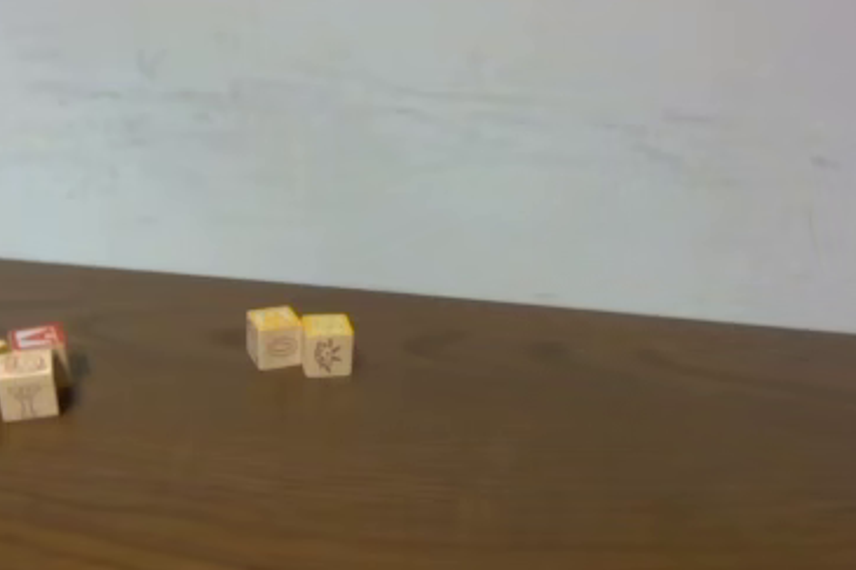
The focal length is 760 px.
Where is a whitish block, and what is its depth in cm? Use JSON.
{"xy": [22, 369], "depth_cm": 41.5}
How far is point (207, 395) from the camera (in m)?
0.462
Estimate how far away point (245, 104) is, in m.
0.543
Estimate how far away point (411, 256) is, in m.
0.584
